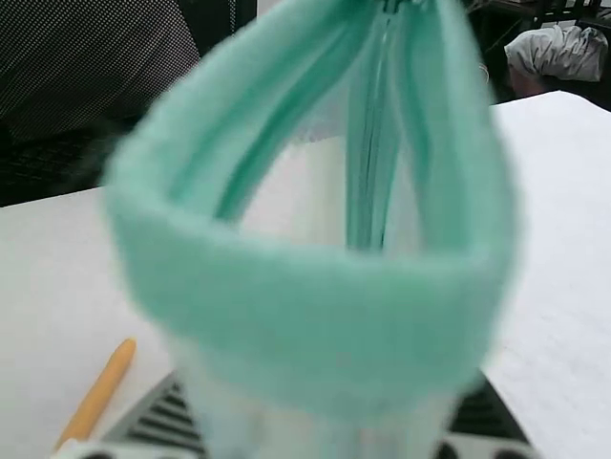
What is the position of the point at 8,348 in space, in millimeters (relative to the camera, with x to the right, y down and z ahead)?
(-194, 77, 281)

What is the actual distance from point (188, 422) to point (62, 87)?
688 millimetres

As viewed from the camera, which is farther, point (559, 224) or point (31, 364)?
point (559, 224)

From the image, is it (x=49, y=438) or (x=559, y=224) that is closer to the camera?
(x=49, y=438)

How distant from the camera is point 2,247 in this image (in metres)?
0.363

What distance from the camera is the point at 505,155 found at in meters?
0.512

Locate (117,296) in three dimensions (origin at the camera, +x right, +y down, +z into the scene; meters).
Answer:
(-0.139, 0.049, 0.318)

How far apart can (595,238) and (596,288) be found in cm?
7.1

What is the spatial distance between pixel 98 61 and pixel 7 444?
1.809 ft

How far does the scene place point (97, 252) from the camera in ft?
1.174

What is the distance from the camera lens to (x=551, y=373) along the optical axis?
27.2 centimetres

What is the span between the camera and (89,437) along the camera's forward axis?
0.232 m

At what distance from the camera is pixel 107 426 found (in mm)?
239

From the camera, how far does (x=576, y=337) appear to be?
0.972 feet

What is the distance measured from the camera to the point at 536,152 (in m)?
0.519

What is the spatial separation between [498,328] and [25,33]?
66.1 cm

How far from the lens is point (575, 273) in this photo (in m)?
0.350

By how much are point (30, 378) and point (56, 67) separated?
19.95 inches

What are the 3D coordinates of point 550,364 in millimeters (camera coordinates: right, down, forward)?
(157, 86, 278)

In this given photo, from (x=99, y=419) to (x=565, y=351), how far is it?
0.957 feet

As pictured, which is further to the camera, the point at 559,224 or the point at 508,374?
the point at 559,224
